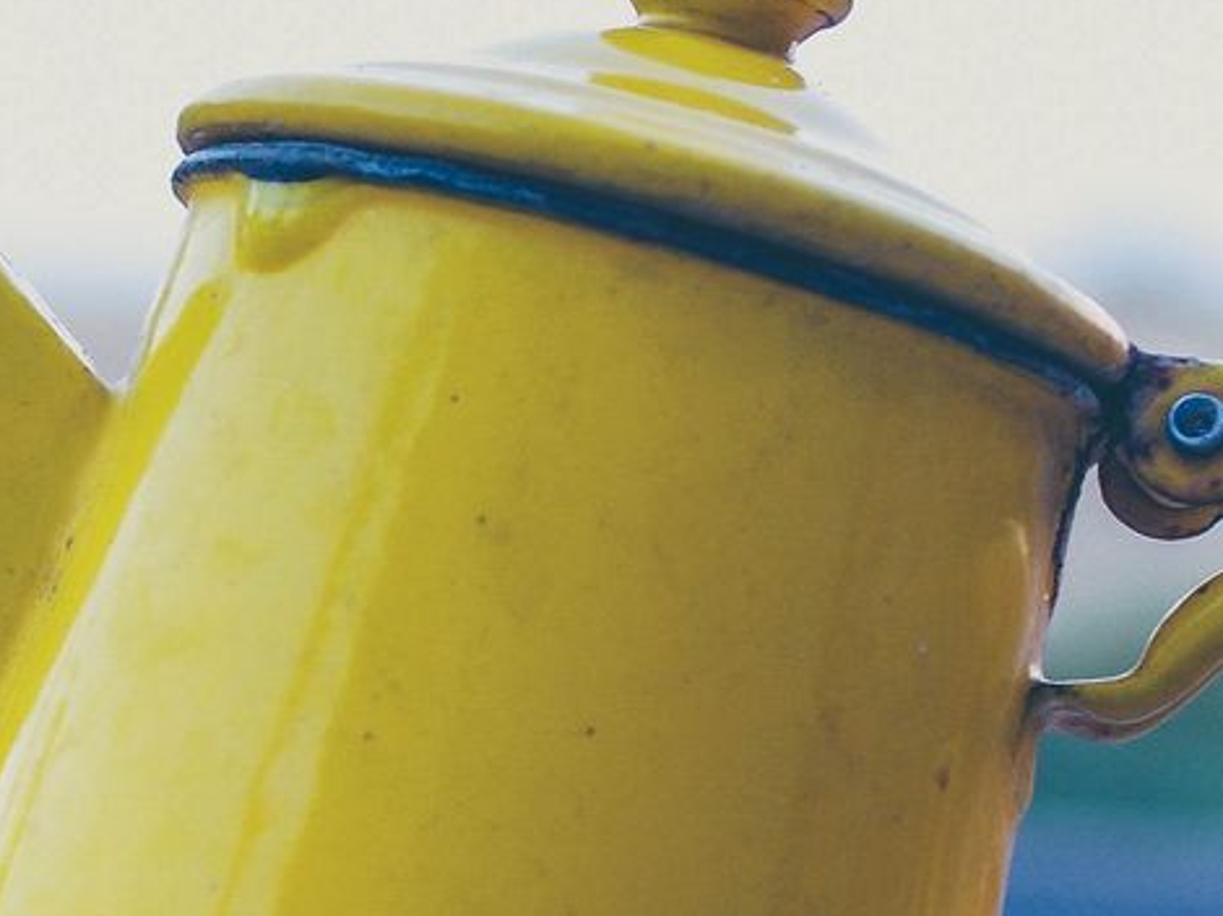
The range from the camera to the dark metal rim on lid at 628,227 is 20 inches.
The real-world length of the dark metal rim on lid at 628,227 comes to approximately 4 inches.
Relative to the camera, the kettle lid at 677,141 sits at a depth of 20 inches.
